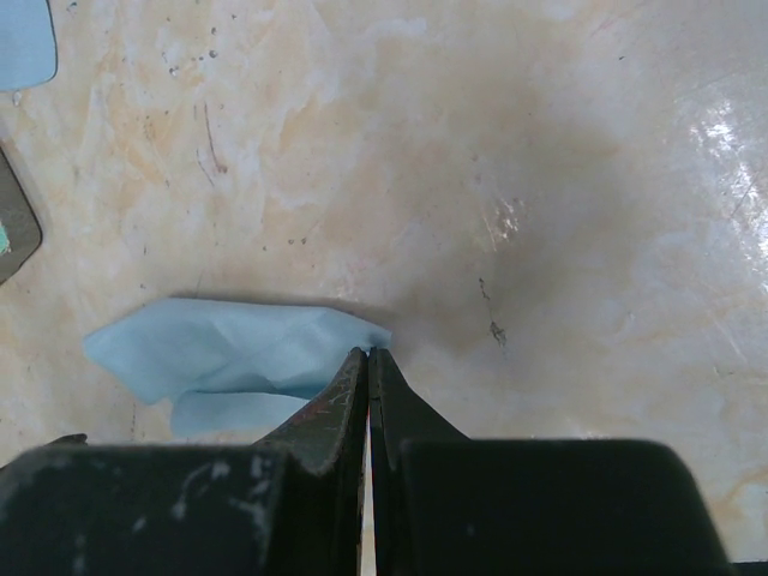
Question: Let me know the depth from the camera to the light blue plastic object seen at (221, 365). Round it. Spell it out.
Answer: Nineteen centimetres

